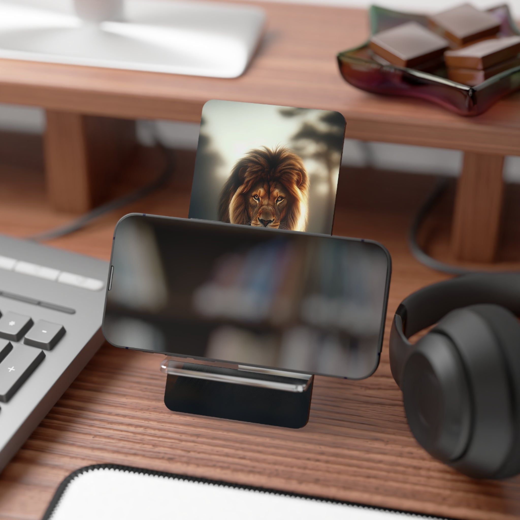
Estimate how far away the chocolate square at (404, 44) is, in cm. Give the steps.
Edges: (370, 40), (448, 45)
Real size ≈ 4.7 cm
Apparent size = sqrt((448 - 370)^2 + (45 - 40)^2) = 78 px
Focal length ≈ 1630 px
Depth = focal length * real size / apparent size = 1630 * 4.7 / 78 = 98.2 cm
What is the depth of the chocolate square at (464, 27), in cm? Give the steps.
Edges: (429, 17), (499, 27)
Real size ≈ 4.4 cm
Apparent size = sqrt((499 - 429)^2 + (27 - 17)^2) = 71 px
Depth = focal length * real size / apparent size = 1630 * 4.4 / 71 = 101.0 cm
